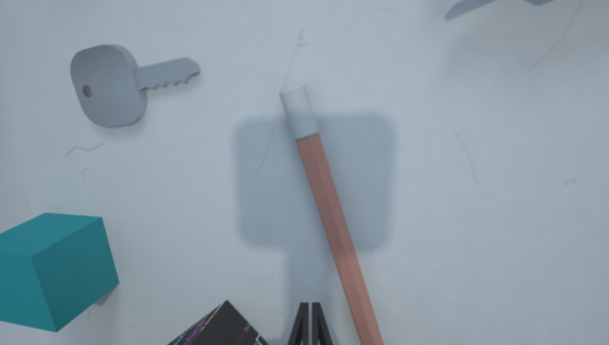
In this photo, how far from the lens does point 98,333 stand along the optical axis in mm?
178

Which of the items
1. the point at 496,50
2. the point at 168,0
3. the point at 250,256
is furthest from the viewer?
the point at 250,256

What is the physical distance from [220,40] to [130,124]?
0.150 ft

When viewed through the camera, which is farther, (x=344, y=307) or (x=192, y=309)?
(x=192, y=309)

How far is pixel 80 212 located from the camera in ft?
0.514

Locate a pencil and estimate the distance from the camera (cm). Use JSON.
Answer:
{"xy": [330, 211], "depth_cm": 11.4}

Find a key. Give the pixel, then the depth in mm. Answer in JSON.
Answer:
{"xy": [120, 82], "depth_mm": 126}

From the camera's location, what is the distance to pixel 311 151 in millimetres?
109

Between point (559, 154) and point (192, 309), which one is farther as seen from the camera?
point (192, 309)

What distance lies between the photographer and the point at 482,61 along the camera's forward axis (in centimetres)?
9.5

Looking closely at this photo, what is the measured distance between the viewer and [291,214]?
0.126m

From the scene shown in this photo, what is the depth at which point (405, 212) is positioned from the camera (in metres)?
0.114

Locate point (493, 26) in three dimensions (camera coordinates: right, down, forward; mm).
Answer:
(44, -34, 92)

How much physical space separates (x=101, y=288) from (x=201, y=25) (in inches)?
4.23

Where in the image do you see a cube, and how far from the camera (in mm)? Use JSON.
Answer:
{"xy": [52, 269], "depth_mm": 134}

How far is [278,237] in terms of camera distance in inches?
5.15

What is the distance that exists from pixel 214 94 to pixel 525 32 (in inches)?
3.28

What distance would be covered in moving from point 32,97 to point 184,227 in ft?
0.238

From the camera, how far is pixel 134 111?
5.04 inches

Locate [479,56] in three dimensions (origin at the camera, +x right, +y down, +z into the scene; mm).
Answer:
(42, -28, 95)
